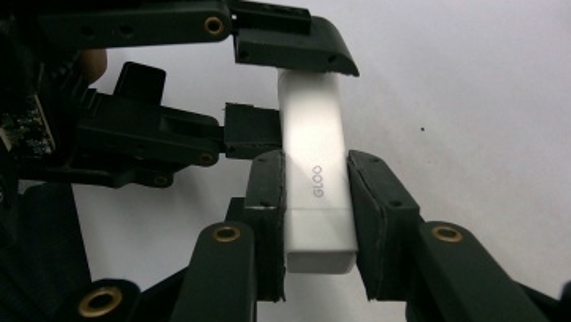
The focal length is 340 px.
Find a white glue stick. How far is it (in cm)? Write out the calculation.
Pixel: (319, 226)
Edge pixels: (286, 172), (346, 170)
Size in pixels = √((346 - 286)² + (172 - 170)²) = 60 px
True size ≈ 1.4 cm
Distance = focal length · true size / size in pixels = 340 · 1.4 / 60 = 7.9 cm
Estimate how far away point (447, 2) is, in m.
0.240
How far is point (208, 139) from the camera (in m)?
0.134
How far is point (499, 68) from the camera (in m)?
0.209
